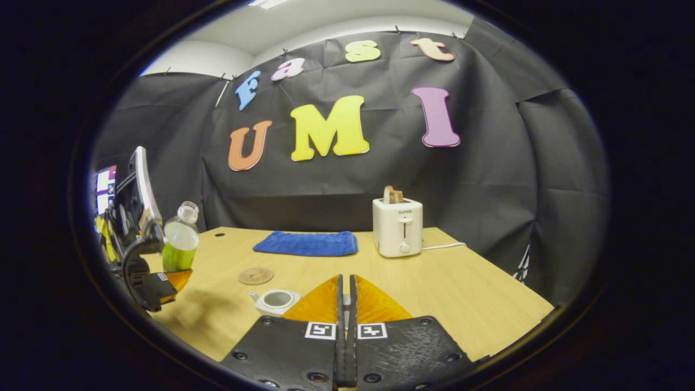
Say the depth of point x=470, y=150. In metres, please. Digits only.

0.529

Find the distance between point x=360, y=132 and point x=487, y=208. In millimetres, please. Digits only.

627

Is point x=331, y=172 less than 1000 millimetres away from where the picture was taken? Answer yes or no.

yes

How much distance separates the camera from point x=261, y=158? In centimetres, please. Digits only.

78.0

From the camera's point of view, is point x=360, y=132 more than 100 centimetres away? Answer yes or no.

no

